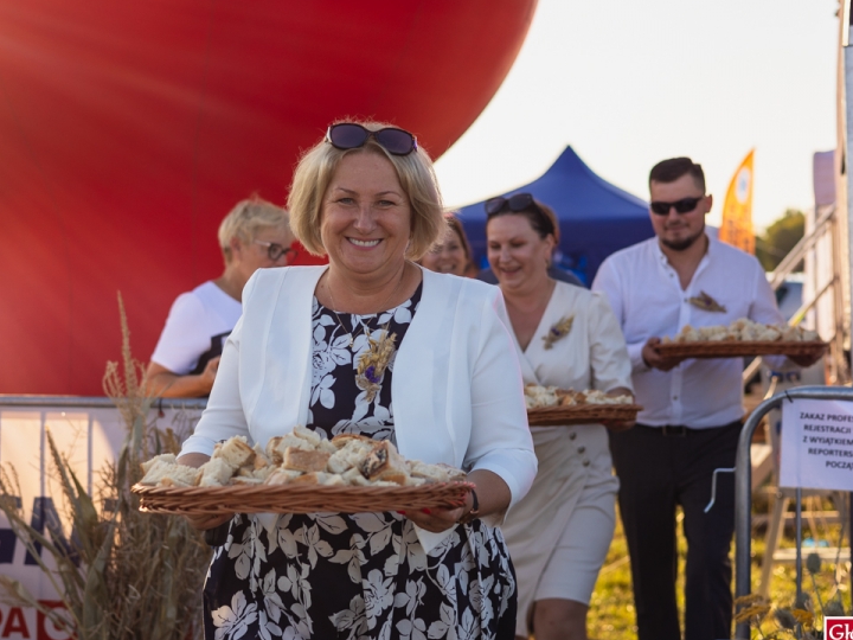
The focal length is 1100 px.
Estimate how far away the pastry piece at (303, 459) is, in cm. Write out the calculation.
Opposite edges: (283, 457), (327, 463)
Physical size: about 8.9 cm
Apparent size = sqrt((327 - 283)^2 + (463 - 457)^2) = 44 px
Depth = focal length * physical size / apparent size = 1100 * 8.9 / 44 = 222.5 cm
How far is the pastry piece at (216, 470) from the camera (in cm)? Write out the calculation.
Opposite edges: (199, 470), (234, 470)
Physical size: about 7.0 cm
Apparent size = 234 - 199 = 35 px
Depth = focal length * physical size / apparent size = 1100 * 7.0 / 35 = 220.0 cm
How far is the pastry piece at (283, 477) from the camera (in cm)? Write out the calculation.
Opposite edges: (263, 483), (302, 472)
Physical size: about 7.7 cm
Apparent size = sqrt((302 - 263)^2 + (483 - 472)^2) = 41 px
Depth = focal length * physical size / apparent size = 1100 * 7.7 / 41 = 206.6 cm
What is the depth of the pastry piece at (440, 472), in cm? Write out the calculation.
Opposite edges: (410, 469), (466, 476)
Physical size: about 11.5 cm
Apparent size = sqrt((466 - 410)^2 + (476 - 469)^2) = 56 px
Depth = focal length * physical size / apparent size = 1100 * 11.5 / 56 = 225.9 cm
